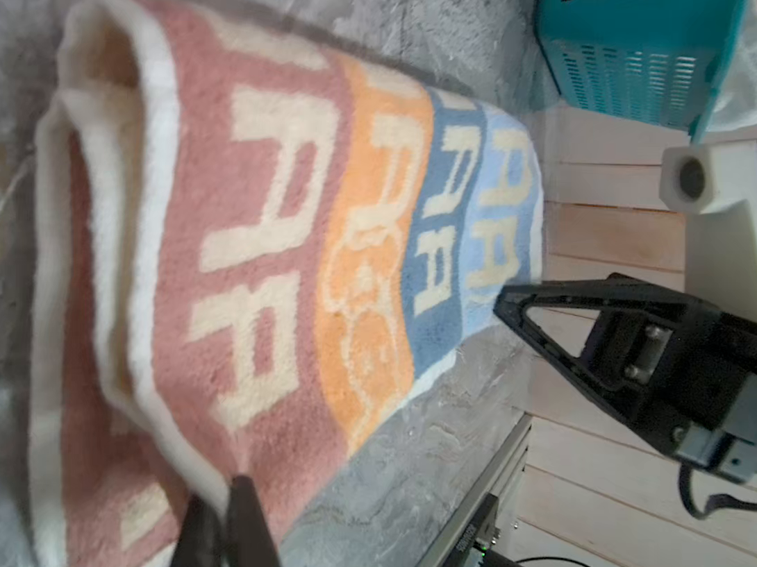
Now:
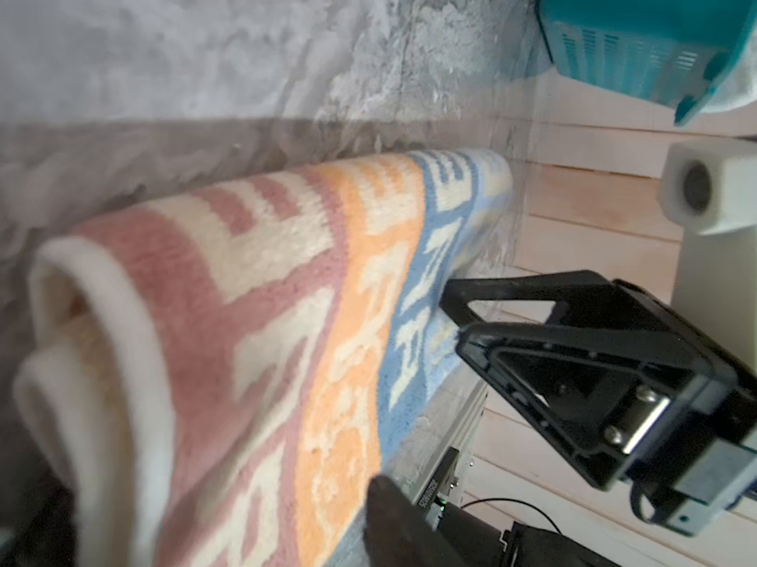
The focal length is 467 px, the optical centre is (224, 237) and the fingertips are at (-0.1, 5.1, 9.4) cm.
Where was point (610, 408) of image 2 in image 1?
[627, 349]
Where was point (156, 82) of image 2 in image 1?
out of view
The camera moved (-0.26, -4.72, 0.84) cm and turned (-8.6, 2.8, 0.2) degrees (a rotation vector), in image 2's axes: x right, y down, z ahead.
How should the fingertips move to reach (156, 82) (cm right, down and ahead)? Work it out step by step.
Same point in image 1: out of view, so can't triangulate
Depth by eye: about 8.7 cm
Right of the camera: about -1.3 cm
Down from the camera: about -2.7 cm
From the fingertips = (right, down, depth) - fingertips = (-1.3, -2.7, 8.7) - (-0.1, 5.1, 9.4) = (-1.2, -7.8, -0.7) cm
Is that point where the fingertips would close? no
